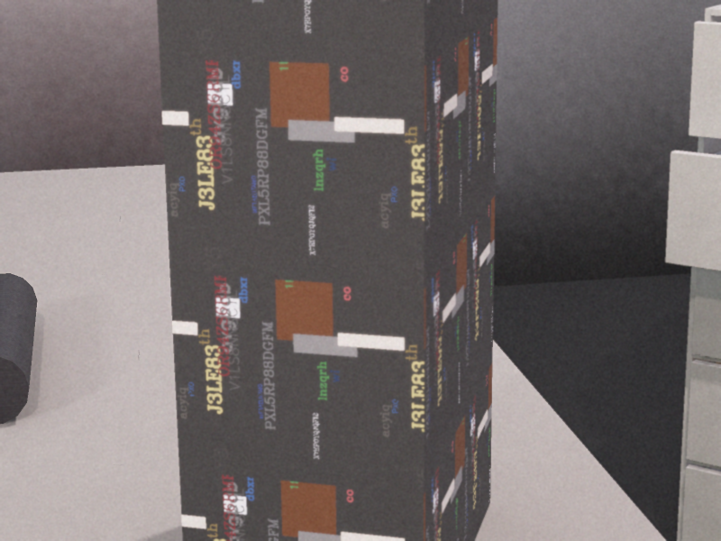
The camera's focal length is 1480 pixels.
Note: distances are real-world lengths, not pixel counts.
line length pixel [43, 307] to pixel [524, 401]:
24.2 cm
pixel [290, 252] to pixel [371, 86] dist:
4.6 cm
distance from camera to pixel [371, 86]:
34.1 cm
